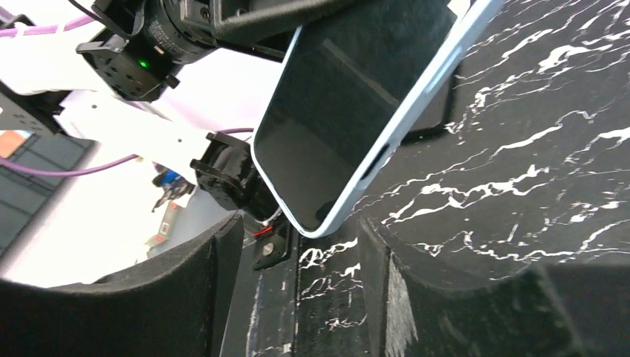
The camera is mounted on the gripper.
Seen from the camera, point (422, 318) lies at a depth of 1.9 inches.
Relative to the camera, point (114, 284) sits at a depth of 2.7 inches.
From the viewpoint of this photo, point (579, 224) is 9.4 inches away.
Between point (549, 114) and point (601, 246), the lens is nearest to point (601, 246).
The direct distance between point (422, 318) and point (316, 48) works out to 4.9 inches.
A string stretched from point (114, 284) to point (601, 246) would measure 11.4 inches.
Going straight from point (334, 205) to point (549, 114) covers 11.1 inches.
